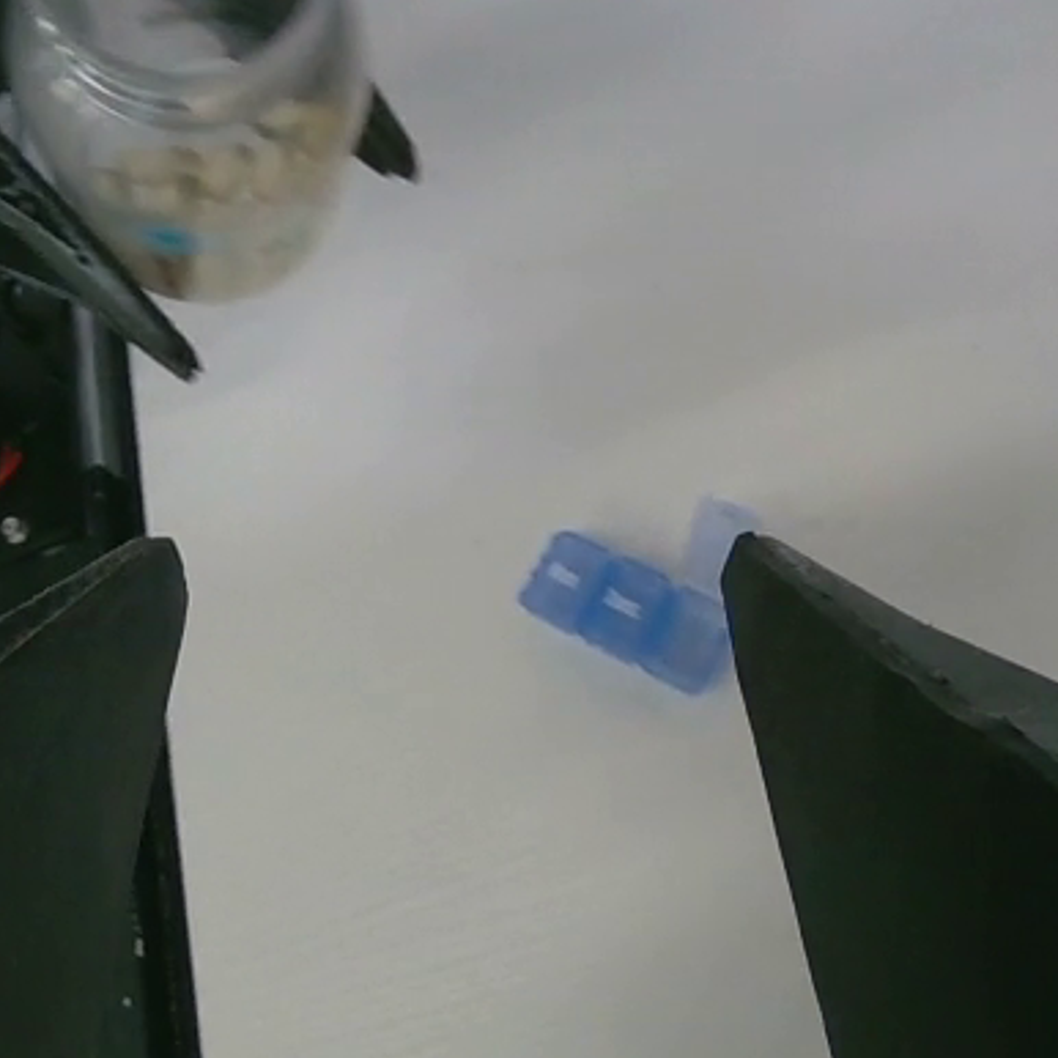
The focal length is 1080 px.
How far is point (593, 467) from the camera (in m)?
0.509
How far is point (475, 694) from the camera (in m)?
0.471
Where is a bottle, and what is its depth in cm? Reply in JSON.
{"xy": [185, 45], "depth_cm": 13.2}
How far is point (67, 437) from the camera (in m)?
0.598
